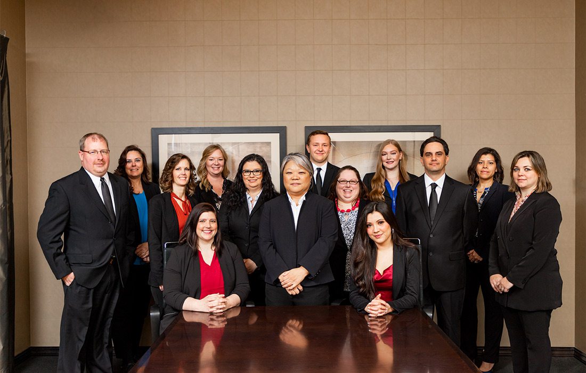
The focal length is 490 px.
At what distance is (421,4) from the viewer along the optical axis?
439 cm

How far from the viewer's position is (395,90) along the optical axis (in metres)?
4.40

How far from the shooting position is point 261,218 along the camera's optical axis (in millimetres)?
3221

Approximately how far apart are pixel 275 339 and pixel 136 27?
11.1 feet

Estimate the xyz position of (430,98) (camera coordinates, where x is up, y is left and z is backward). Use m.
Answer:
(0.79, -1.23, -4.39)

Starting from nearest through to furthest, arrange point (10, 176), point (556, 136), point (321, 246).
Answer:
point (321, 246) < point (10, 176) < point (556, 136)

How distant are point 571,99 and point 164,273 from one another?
3770mm

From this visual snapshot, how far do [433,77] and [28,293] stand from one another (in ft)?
13.5

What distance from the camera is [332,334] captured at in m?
2.17

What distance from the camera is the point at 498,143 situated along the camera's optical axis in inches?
173

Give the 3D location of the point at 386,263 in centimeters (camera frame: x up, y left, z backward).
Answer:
(-46, -56, -293)

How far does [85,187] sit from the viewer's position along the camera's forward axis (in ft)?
10.9

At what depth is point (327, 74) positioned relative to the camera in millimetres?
4410

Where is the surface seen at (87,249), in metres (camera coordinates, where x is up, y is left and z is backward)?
(-0.42, 1.37, -3.28)

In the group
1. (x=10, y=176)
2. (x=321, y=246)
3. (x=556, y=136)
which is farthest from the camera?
(x=556, y=136)

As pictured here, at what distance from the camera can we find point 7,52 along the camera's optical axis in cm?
405

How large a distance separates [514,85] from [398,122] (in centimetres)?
108

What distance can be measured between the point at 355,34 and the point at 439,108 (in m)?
1.01

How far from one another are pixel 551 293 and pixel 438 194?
0.95 metres

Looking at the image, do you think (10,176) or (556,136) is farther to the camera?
(556,136)

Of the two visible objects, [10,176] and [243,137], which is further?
[243,137]

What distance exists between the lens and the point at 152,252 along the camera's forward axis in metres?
3.58

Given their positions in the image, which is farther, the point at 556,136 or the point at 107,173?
the point at 556,136
